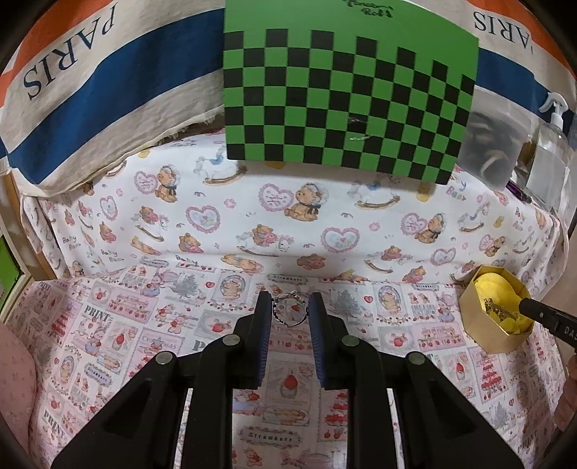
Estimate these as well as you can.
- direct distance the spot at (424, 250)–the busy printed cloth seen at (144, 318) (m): 0.310
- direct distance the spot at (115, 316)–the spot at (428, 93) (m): 0.351
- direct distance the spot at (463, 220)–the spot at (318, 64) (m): 0.207
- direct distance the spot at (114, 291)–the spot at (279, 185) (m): 0.237
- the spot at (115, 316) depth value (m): 0.184
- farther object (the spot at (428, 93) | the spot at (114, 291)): spot at (114, 291)
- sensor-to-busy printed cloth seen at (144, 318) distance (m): 0.189
